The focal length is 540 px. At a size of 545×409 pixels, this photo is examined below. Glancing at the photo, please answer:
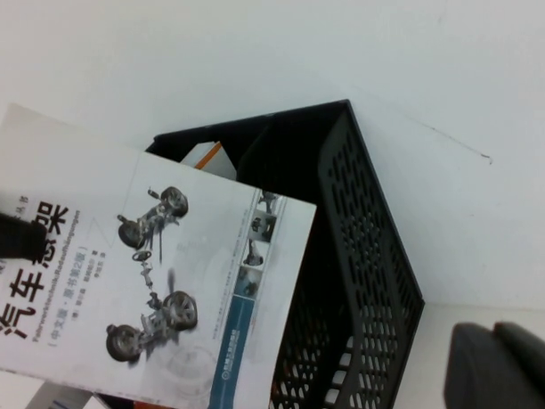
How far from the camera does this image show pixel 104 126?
2.221 ft

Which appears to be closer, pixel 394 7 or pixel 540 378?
pixel 540 378

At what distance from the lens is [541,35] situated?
383 mm

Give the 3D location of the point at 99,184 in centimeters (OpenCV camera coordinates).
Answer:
(-12.2, -1.4, 38.4)

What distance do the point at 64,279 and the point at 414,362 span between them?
372 millimetres

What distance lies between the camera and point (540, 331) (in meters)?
0.537

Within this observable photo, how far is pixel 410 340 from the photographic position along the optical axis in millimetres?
590

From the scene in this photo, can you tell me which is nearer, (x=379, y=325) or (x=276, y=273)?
(x=276, y=273)

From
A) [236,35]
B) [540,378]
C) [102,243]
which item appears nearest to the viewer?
[540,378]

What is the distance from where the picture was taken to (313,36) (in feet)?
1.528

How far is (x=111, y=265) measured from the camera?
380 millimetres

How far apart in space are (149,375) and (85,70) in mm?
389

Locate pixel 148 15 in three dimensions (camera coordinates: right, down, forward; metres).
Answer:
(-0.120, -0.183, 0.533)

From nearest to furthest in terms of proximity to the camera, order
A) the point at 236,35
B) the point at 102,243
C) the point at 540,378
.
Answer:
the point at 540,378 < the point at 102,243 < the point at 236,35

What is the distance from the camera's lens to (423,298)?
62.5cm

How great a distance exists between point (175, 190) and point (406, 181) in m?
0.238

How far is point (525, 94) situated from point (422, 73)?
7.9cm

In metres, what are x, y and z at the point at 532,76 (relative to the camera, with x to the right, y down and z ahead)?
(0.192, -0.095, 0.405)

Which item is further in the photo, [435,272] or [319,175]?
[435,272]

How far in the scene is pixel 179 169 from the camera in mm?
398

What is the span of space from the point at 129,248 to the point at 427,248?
1.063ft

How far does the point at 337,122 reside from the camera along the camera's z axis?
475 mm

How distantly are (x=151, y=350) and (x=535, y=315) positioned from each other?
39.3 cm
